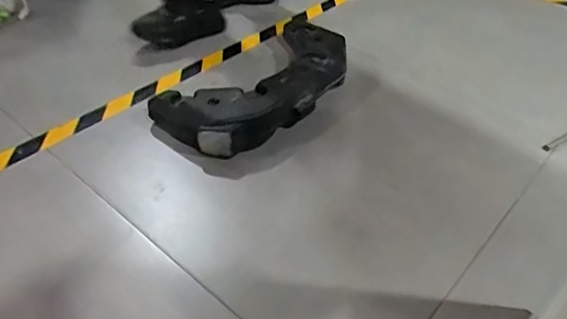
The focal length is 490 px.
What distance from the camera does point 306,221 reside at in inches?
38.27

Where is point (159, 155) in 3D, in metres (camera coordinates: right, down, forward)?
(-0.243, -0.008, 0.962)

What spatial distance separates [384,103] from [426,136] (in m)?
0.17

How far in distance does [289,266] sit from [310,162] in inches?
8.47

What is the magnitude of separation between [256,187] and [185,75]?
383mm

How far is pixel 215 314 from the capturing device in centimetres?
69.6

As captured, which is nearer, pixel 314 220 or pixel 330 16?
pixel 314 220

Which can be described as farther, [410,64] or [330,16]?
[330,16]

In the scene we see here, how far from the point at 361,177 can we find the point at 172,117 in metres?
0.40

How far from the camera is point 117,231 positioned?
2.689 feet

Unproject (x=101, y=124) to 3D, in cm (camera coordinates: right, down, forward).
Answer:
(-39.0, -7.5, 105.1)

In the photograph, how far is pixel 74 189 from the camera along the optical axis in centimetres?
86.8

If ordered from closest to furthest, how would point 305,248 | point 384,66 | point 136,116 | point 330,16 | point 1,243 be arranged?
point 1,243 < point 305,248 < point 136,116 < point 384,66 < point 330,16

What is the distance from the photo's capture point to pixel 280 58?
1.27 meters

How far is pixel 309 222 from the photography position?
96.7 centimetres

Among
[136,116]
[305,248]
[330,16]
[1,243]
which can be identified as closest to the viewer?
[1,243]

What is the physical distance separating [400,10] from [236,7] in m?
0.58

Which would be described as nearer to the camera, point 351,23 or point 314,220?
point 314,220

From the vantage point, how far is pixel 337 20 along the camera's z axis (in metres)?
1.49

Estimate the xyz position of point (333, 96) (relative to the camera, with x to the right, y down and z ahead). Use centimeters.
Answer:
(12.4, -15.4, 120.8)

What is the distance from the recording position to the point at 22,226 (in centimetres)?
78.3

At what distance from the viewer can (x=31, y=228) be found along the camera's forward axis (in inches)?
30.91

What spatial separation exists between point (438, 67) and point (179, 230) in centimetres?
77.4
